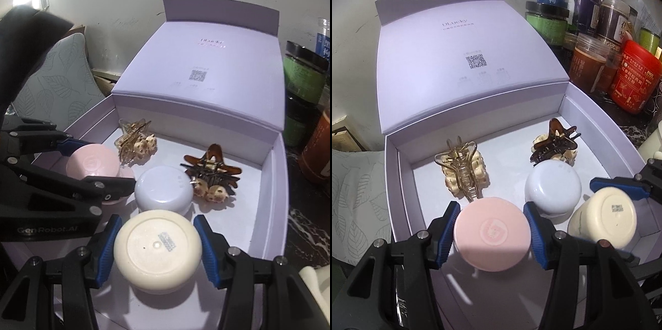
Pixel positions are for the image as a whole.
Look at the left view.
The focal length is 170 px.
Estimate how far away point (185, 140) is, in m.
0.217
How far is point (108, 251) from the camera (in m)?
0.083
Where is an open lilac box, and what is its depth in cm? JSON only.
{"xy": [273, 192], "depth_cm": 12.4}
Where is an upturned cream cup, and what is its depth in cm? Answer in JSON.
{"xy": [157, 249], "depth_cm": 8.3}
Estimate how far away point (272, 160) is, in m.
0.149
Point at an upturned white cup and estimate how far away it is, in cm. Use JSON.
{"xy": [163, 189], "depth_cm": 13.3}
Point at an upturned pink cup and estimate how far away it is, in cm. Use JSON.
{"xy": [92, 162], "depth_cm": 14.2}
